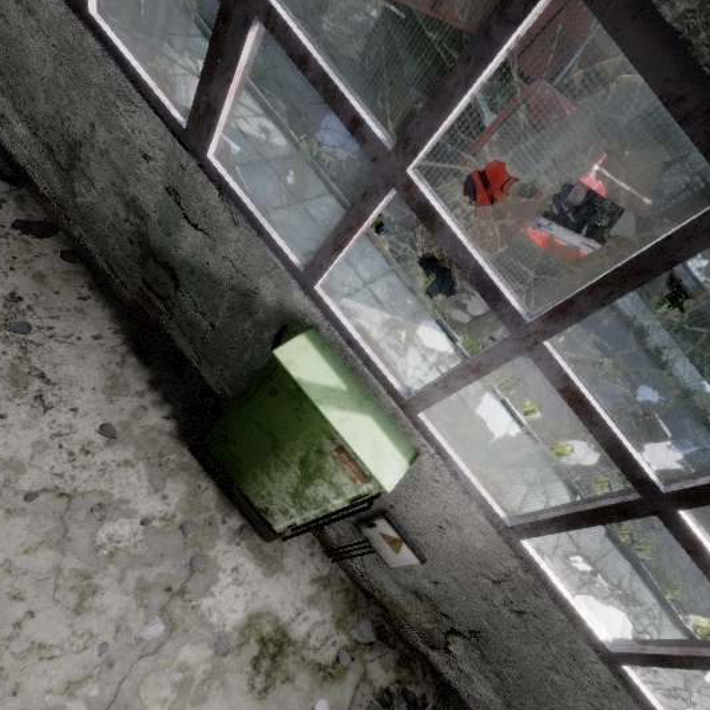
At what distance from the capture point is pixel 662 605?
27.8ft

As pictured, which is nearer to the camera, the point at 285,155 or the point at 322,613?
the point at 322,613

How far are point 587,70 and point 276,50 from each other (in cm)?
689

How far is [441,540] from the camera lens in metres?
3.81

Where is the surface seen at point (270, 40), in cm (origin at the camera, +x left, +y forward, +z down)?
(194, 1045, -729)

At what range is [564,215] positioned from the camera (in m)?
8.55

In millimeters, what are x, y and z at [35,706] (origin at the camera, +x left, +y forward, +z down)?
(2562, 3414, 2832)

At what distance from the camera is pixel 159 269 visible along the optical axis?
4.53 meters

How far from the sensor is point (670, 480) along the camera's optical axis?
98.0 inches

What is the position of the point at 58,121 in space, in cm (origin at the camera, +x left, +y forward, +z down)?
(285, 438, -224)

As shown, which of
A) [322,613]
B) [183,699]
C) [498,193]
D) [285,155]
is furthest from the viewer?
[285,155]

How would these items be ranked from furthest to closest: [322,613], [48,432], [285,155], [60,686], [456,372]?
[285,155] → [322,613] → [48,432] → [60,686] → [456,372]

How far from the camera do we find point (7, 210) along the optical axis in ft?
17.2

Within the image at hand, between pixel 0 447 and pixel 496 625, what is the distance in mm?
4973

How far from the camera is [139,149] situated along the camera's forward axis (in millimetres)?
3839

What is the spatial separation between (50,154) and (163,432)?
317 centimetres

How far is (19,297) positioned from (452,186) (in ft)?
24.9

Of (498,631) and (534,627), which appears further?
(498,631)

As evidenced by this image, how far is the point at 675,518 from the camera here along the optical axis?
2466mm

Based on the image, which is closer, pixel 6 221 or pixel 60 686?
pixel 60 686

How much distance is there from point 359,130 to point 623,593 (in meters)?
9.66

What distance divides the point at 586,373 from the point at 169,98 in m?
11.3

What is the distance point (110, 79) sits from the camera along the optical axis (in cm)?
366
